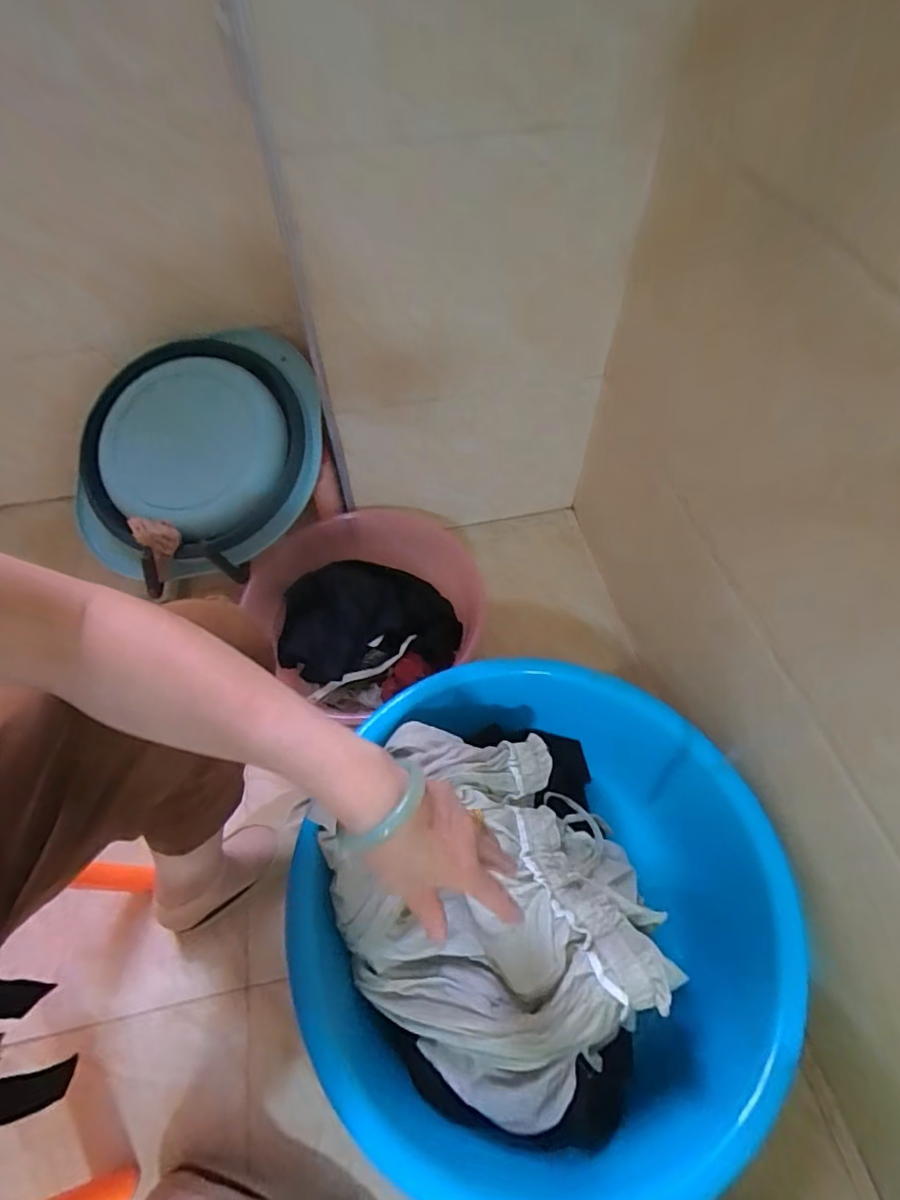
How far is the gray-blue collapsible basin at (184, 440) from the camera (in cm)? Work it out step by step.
Edges: (236, 328), (236, 579)
Physical size ≈ 36.9 cm
Apparent size = 579 - 328 = 251 px
Focal length ≈ 550 px
Distance = focal length * physical size / apparent size = 550 * 36.9 / 251 = 80.9 cm
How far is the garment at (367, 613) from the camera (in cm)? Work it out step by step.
Edges: (276, 648), (462, 625)
Physical size ≈ 28.1 cm
Apparent size = sqrt((462 - 276)^2 + (648 - 625)^2) = 187 px
Distance = focal length * physical size / apparent size = 550 * 28.1 / 187 = 82.6 cm
